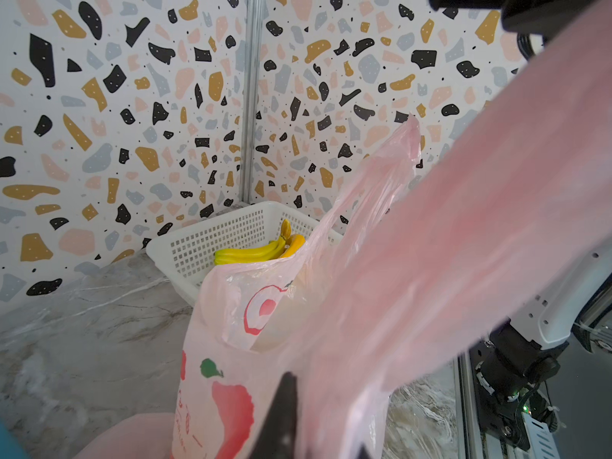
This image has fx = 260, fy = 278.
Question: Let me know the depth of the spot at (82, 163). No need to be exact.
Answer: 18 inches

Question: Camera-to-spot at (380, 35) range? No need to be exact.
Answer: 25 inches

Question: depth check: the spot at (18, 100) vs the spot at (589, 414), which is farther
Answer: the spot at (589, 414)

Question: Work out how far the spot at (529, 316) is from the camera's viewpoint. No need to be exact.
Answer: 15 inches

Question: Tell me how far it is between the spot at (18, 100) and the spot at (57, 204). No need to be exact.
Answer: 6 inches

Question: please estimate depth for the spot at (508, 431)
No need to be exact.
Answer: 16 inches

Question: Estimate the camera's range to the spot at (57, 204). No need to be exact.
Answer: 18 inches

